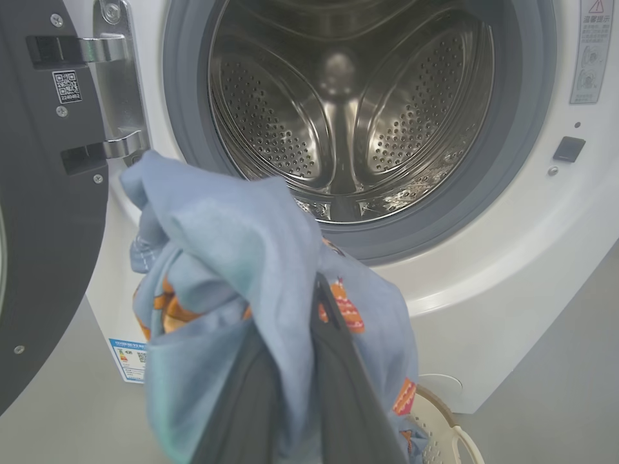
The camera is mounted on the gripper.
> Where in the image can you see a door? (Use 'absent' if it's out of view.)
x=23, y=258
